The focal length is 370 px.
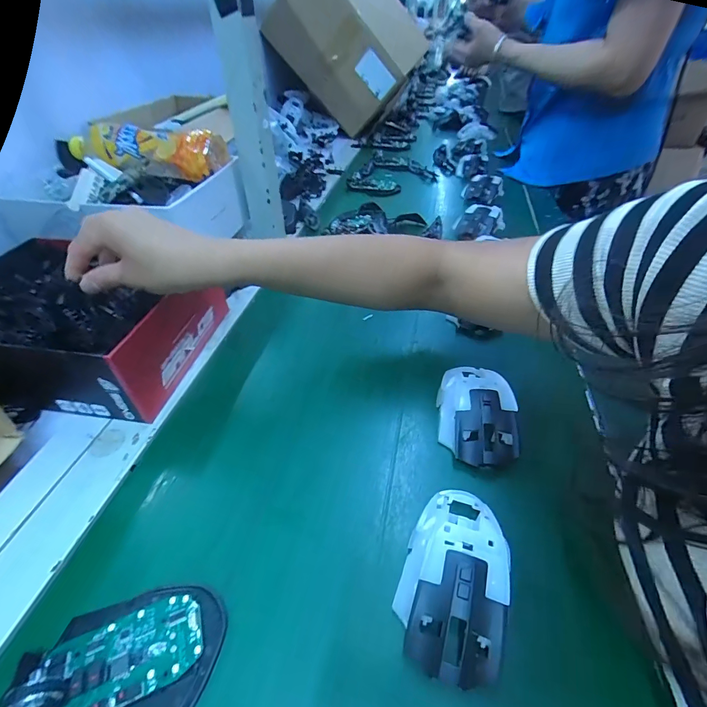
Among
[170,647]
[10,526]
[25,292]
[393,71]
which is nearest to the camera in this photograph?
[170,647]

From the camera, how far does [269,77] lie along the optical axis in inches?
40.13

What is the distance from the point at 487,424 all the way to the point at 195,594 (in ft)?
0.82

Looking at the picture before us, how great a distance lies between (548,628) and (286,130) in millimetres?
1157

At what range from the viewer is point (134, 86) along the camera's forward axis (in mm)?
705

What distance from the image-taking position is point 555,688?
249 millimetres

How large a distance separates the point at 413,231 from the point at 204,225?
358mm

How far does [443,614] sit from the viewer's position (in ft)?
0.72

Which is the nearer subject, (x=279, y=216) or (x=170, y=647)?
(x=170, y=647)

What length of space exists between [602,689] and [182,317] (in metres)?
0.46

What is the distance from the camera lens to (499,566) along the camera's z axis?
0.761 ft

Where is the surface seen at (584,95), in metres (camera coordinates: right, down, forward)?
(0.368, -0.412, 0.596)

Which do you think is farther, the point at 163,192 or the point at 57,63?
the point at 57,63

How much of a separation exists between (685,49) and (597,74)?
0.453 feet

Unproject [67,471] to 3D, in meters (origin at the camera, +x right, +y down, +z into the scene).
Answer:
(-0.249, 0.103, 0.326)

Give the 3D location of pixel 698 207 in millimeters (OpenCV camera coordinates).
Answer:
(173, -73, 187)

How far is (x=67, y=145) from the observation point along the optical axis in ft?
1.72

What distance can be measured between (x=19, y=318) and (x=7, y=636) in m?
0.28

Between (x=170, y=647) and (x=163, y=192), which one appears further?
(x=163, y=192)

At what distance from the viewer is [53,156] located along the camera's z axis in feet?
1.69

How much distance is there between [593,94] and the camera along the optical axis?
59.1 centimetres

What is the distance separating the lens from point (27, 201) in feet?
1.47

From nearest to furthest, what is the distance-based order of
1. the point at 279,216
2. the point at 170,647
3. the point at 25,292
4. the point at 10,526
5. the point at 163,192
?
the point at 170,647
the point at 10,526
the point at 25,292
the point at 163,192
the point at 279,216
